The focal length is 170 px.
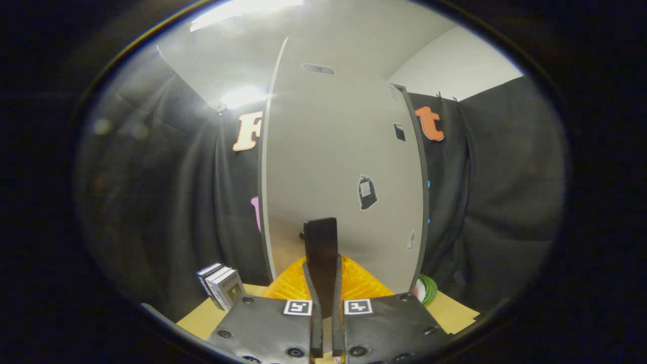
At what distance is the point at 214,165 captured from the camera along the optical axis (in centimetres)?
84.3

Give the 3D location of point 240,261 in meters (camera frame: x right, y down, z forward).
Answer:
(-0.507, 0.482, 0.778)

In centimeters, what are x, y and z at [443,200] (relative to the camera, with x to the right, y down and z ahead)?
(66.8, 8.2, 79.3)

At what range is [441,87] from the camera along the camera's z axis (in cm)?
87.9

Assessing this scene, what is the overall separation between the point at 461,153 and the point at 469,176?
0.555 feet

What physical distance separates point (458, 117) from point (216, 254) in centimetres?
184.6

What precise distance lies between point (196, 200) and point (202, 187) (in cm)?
10.3

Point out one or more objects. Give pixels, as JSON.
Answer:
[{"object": "small dark bag-shaped sticker", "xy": [367, 192]}, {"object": "bright light", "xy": [242, 96]}, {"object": "shoe cabinet door", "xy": [343, 162]}, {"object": "wooden table", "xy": [202, 316]}, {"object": "smaller dark sticker", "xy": [399, 132]}]

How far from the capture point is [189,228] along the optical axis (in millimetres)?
589

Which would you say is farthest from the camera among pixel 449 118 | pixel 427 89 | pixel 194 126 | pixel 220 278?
pixel 427 89

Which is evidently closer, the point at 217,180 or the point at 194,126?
the point at 194,126

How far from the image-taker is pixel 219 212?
807 millimetres

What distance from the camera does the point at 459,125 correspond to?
2.472ft

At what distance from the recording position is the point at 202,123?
704 mm

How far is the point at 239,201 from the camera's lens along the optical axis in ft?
2.663

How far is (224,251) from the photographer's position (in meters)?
0.786

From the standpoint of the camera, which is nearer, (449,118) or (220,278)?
(220,278)

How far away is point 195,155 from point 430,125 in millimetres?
1381
